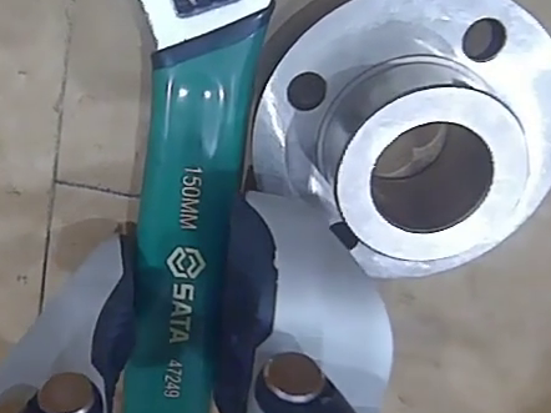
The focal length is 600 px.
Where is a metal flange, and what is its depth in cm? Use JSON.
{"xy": [423, 106], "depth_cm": 10.5}
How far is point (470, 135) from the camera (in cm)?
11.3
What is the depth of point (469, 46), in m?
0.110
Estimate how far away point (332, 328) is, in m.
0.099
